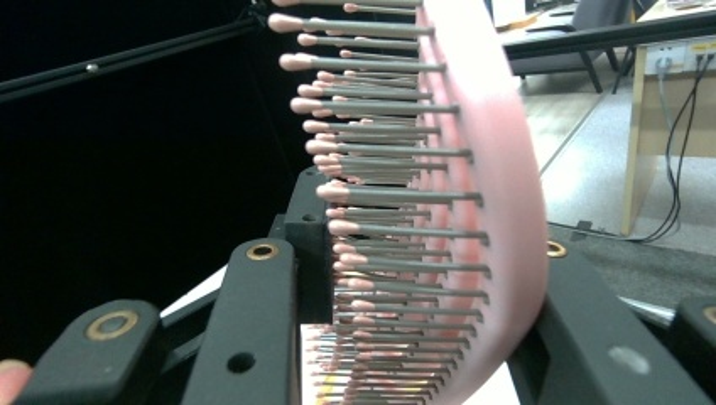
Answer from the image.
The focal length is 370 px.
**Which of point (240,184) and point (127,102) is the camera farther from?**
point (240,184)

**Which has the larger depth value, point (274,41) or point (63,233)?**
point (274,41)

**Is point (564,230) or is point (127,289) the farther one from the camera?**
point (564,230)

**Straight-line distance, point (127,289) to point (107,294)? Roughly is fine.**
approximately 5 centimeters

**Now find how far point (564,230) is from point (240,184). Roughly is fine.**
approximately 129 centimeters

**Please determine how far apart point (63,233) and point (274,41) are. Roughly is fine.**
approximately 83 centimeters

**distance from camera to point (107,294)? Roughly is fine.**
approximately 104 centimeters

